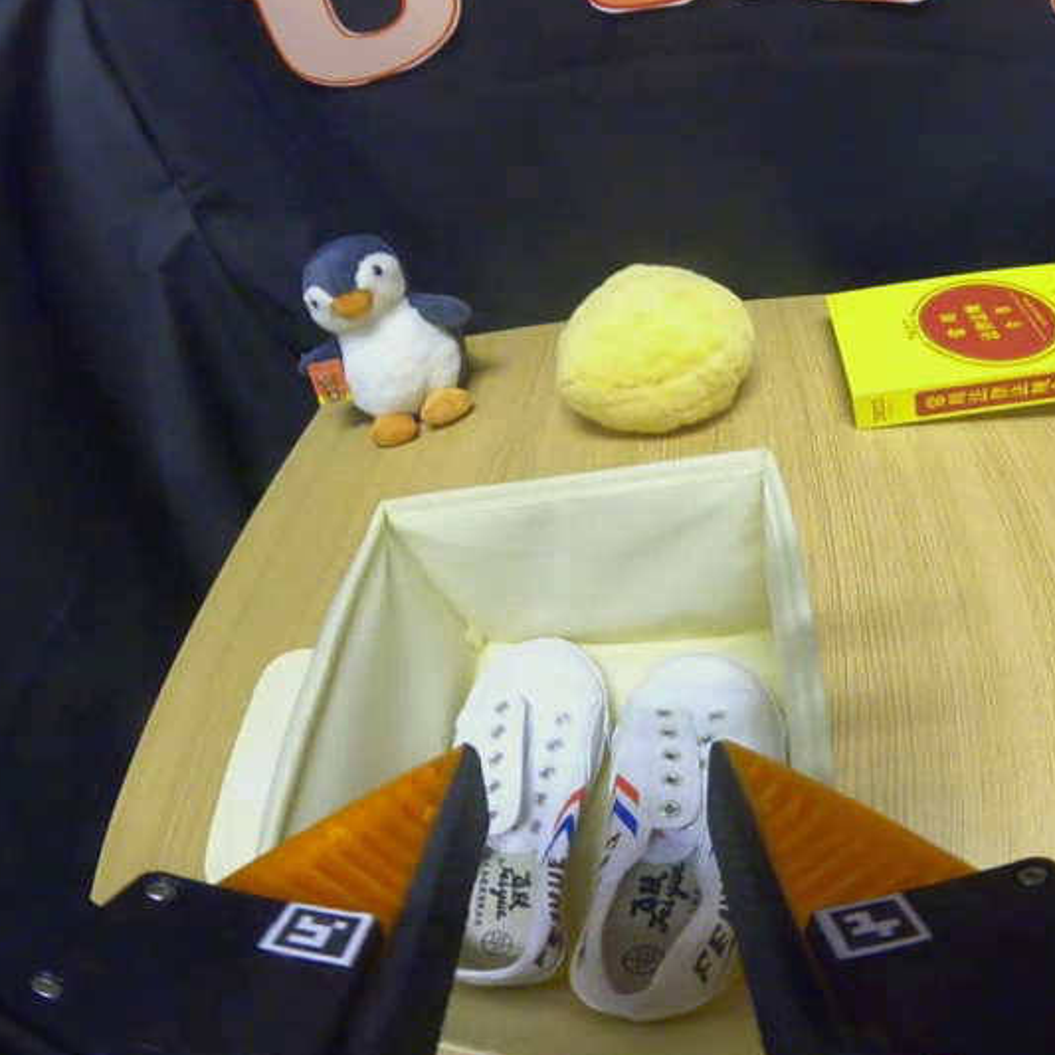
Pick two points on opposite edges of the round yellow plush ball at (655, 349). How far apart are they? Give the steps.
Actual size ≈ 15.9 cm
Edges: (557, 349), (753, 349)
Size in pixels = 753 - 557 = 196 px
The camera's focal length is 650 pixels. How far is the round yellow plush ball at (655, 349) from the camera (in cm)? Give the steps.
Depth = focal length * actual size / size in pixels = 650 * 15.9 / 196 = 52.7 cm
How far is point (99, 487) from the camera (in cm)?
71.7
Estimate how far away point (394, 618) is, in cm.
30.8
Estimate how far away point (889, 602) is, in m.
0.378
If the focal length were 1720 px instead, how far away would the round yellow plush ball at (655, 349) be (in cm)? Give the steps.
Depth = focal length * actual size / size in pixels = 1720 * 15.9 / 196 = 139.5 cm
